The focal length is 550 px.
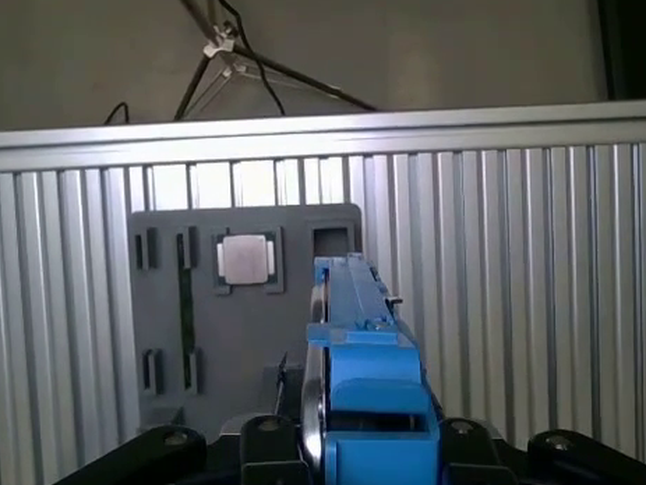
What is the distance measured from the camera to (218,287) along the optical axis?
18.90 inches

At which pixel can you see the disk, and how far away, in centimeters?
[360, 363], 10.9 centimeters

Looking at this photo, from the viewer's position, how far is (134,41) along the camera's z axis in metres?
1.24

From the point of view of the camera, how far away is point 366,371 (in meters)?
0.11

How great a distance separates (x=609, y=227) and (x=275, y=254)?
0.30 meters

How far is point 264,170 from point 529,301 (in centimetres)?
26.8

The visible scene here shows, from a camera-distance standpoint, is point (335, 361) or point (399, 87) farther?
point (399, 87)

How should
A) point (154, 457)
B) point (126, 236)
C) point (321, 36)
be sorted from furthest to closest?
point (321, 36) → point (126, 236) → point (154, 457)

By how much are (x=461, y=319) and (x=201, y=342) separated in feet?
0.77

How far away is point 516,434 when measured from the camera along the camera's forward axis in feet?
1.68

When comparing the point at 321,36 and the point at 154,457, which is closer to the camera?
the point at 154,457

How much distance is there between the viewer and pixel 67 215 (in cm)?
48.9

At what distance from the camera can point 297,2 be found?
124.0cm

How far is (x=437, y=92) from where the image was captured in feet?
4.14

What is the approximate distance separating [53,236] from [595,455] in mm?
490

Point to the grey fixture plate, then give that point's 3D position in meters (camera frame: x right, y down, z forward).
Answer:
(282, 230), at (-0.036, -0.011, 0.484)

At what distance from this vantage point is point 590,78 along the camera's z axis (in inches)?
49.91

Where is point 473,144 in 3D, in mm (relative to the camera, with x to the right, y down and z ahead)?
(135, -89, 490)

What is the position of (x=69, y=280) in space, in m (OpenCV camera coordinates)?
(-0.233, 0.035, 0.495)
